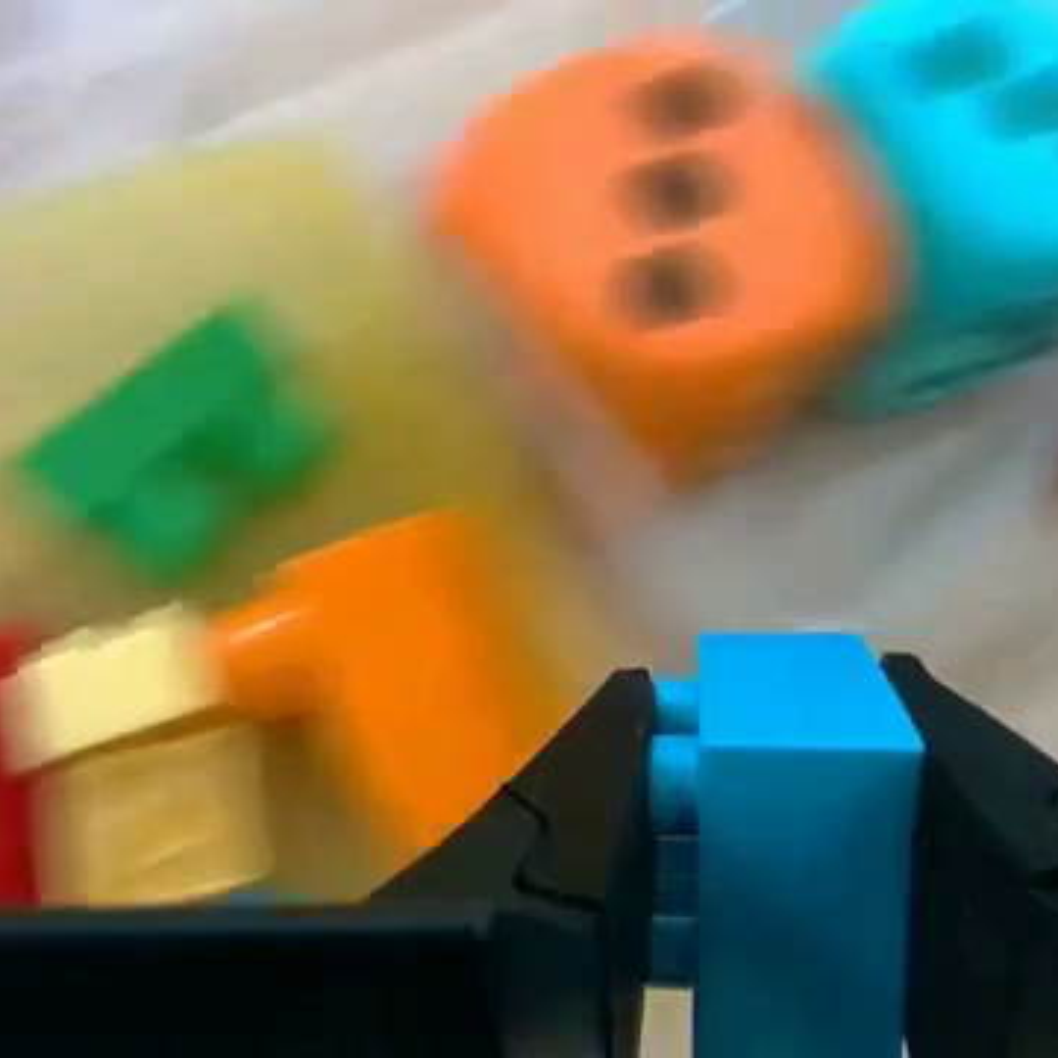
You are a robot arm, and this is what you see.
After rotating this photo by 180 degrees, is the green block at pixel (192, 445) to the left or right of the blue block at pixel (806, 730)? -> Right.
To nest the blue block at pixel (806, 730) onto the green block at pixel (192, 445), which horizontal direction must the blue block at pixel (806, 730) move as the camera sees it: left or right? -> Left.
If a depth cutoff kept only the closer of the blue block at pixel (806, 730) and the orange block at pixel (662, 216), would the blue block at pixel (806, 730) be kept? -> Yes.
